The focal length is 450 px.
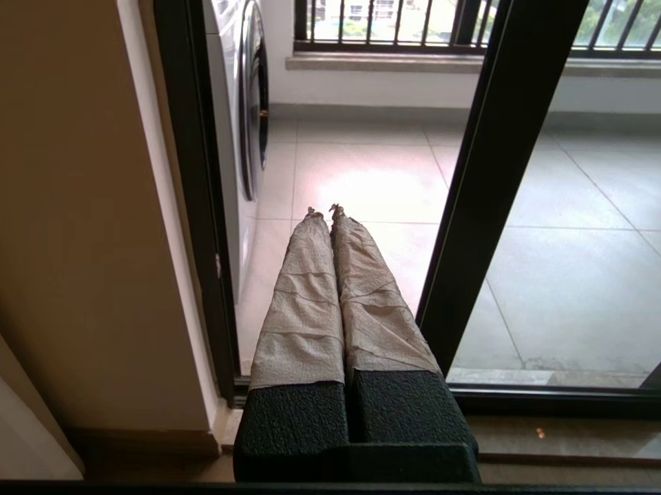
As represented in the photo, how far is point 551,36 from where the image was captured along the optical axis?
0.488m

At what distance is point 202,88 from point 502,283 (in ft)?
3.561

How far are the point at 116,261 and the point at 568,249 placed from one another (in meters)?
1.365

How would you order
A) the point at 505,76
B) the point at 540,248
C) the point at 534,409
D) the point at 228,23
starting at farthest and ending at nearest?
1. the point at 540,248
2. the point at 534,409
3. the point at 228,23
4. the point at 505,76

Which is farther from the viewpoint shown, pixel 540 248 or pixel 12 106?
pixel 540 248

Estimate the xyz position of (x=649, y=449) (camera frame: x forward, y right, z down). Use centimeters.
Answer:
(96.0, 64.9, 41.6)

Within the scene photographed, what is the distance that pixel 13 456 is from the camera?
529 mm

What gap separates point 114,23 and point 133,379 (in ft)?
1.755

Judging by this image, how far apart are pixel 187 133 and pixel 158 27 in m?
0.115

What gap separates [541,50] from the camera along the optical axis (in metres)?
0.496

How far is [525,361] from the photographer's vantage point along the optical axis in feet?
3.740

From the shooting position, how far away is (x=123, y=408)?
2.398ft

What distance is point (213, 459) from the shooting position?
86.8 centimetres

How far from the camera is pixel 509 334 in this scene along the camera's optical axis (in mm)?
1192

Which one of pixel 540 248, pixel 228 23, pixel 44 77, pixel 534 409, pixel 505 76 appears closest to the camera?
pixel 44 77

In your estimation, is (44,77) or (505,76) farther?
(505,76)

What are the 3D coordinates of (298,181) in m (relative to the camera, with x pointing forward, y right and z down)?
(1.621, -0.118, -0.241)

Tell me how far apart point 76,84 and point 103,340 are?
37.4 centimetres

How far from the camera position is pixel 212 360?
2.708 feet

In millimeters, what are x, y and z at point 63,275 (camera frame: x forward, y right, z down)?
(503, -318, 33)

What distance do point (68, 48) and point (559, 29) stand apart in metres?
0.473

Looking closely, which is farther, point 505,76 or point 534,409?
point 534,409

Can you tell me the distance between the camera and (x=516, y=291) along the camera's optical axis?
130.4 centimetres
